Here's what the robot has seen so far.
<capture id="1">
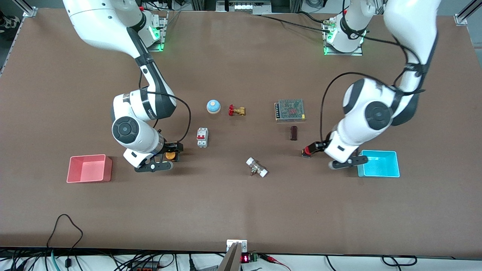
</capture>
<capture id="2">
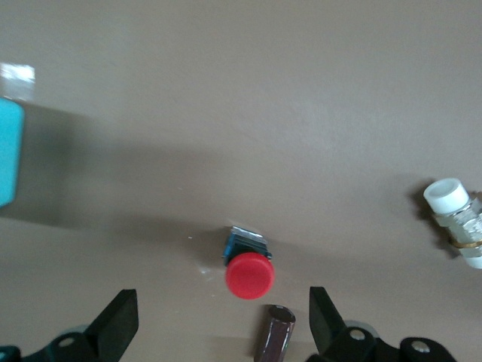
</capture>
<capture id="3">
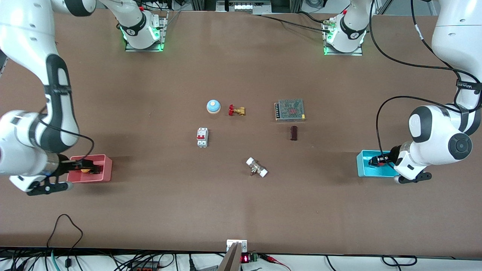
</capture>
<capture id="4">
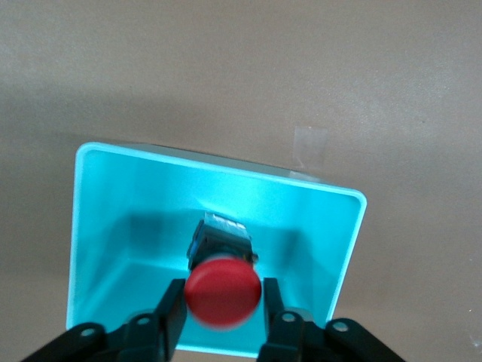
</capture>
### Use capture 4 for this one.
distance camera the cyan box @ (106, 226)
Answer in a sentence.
The range from the camera to the cyan box @ (106, 226) is 170 millimeters.

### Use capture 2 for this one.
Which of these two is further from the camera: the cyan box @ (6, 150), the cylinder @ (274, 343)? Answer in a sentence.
Of the cyan box @ (6, 150) and the cylinder @ (274, 343), the more remote from the camera is the cylinder.

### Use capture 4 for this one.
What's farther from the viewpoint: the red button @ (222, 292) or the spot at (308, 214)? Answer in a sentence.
When the red button @ (222, 292) and the spot at (308, 214) are compared by camera distance, the farther is the spot at (308, 214).

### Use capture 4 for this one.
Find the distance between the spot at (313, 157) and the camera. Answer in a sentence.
The spot at (313, 157) appears at a camera distance of 209 millimeters.

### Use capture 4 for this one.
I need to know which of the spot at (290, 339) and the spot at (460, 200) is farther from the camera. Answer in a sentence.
Comparing the spot at (460, 200) and the spot at (290, 339), the more distant object is the spot at (460, 200).

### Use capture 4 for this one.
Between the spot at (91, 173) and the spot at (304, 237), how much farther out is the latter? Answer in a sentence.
The spot at (304, 237) sits deeper in the scene than the spot at (91, 173), by 70 millimeters.

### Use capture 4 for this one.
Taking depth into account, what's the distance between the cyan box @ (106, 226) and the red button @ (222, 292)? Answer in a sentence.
A string stretched from the cyan box @ (106, 226) to the red button @ (222, 292) would measure 82 millimeters.

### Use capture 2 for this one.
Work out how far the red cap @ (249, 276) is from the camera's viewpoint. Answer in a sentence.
The red cap @ (249, 276) sits 222 millimeters from the camera.

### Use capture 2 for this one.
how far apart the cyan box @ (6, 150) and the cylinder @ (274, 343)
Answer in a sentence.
Measured in 3D, the distance from the cyan box @ (6, 150) to the cylinder @ (274, 343) is 305 millimeters.

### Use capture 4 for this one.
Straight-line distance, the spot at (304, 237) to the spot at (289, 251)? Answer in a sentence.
The actual distance between the spot at (304, 237) and the spot at (289, 251) is close to 22 millimeters.

